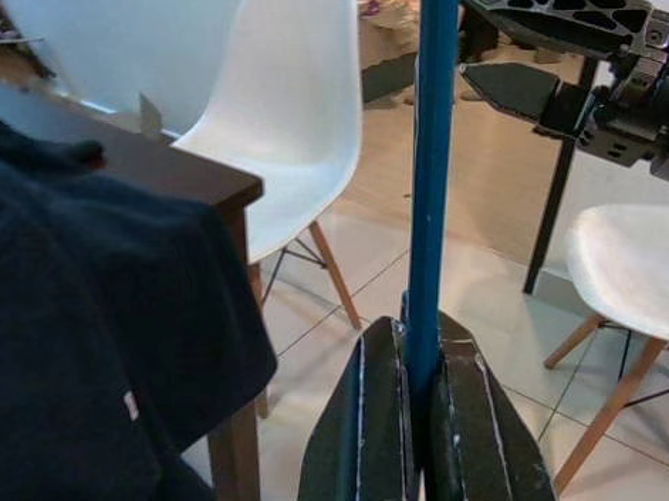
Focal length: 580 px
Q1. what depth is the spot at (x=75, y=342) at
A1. 30.8 cm

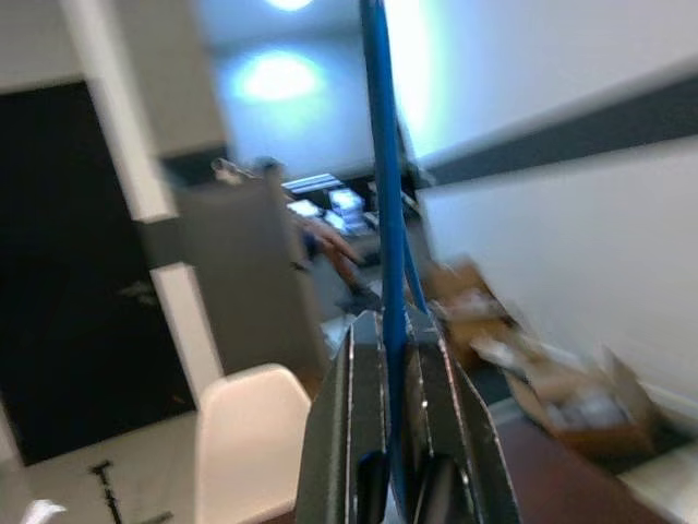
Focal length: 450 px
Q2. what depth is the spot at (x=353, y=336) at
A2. 8.8 cm

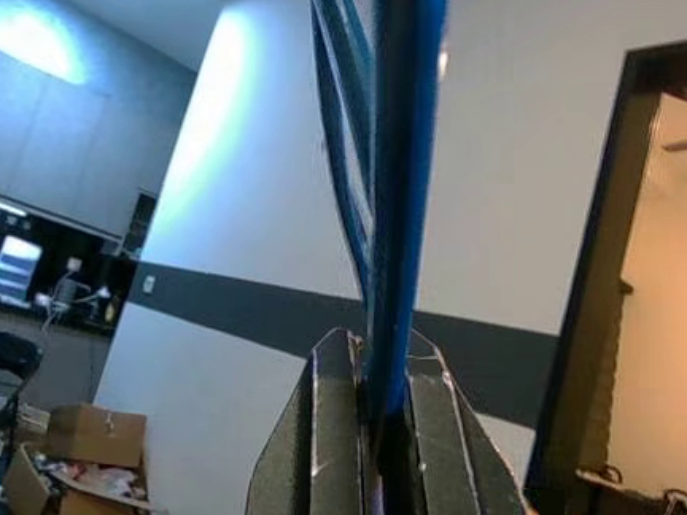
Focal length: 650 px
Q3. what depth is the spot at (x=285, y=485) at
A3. 7.4 cm

